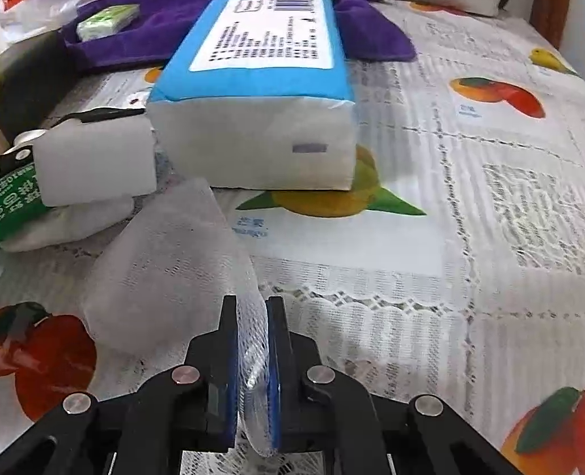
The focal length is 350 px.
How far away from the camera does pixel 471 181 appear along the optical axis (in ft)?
0.564

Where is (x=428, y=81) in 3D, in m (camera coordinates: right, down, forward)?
(0.108, -0.117, 0.235)

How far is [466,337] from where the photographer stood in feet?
0.403

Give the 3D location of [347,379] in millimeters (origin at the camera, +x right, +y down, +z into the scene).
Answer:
(14, 35, 82)

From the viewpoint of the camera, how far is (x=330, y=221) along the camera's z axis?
0.158 m

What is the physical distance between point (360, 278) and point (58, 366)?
0.438ft

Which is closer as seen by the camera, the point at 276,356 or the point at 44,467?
the point at 44,467

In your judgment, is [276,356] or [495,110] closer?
[276,356]

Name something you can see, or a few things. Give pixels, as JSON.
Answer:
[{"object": "mesh bag", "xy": [166, 269]}]

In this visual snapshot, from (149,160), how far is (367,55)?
0.210m

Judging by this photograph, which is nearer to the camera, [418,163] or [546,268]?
[546,268]

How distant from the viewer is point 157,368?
12.0 centimetres

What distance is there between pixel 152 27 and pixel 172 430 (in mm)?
292

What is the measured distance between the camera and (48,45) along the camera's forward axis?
0.213m

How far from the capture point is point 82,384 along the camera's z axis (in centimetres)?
11.3

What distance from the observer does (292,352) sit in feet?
0.304

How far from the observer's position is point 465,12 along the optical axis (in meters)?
0.361

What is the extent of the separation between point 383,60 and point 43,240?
276mm
